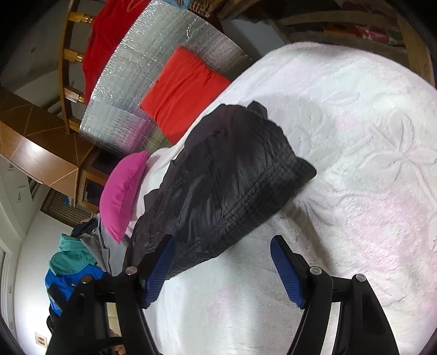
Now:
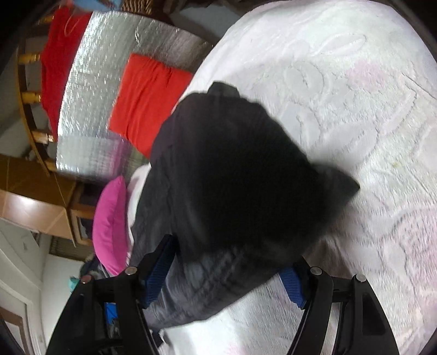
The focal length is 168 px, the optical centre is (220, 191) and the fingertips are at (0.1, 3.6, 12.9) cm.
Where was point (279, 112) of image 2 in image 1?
[289, 132]
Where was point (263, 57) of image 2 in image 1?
[290, 92]
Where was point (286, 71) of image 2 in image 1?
[301, 108]
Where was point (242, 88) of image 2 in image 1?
[270, 110]
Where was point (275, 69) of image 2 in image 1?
[295, 104]
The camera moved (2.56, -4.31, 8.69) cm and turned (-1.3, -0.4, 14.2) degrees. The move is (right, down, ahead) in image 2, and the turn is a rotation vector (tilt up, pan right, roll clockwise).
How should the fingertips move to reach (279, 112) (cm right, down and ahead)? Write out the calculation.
Match in image 1: (289, 132)
Lens distortion: too large to triangulate
Estimated depth ≈ 13.2 cm
Right of the camera ≈ 5.2 cm
Down from the camera ≈ -7.1 cm
Offset = (right, down, depth) − fingertips = (5.2, -7.1, 13.2) − (0.1, 3.6, 12.9) = (5.1, -10.7, 0.3) cm
Between the fingers? no
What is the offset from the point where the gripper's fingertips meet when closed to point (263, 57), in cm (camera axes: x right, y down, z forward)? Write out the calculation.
Match in image 1: (290, 92)
Lens distortion: too large to triangulate
Estimated depth ≈ 15.9 cm
Right of the camera ≈ 5.5 cm
Down from the camera ≈ -17.2 cm
Offset = (right, down, depth) − fingertips = (5.5, -17.2, 15.9) − (0.1, 3.6, 12.9) = (5.4, -20.8, 3.0) cm
Between the fingers? no
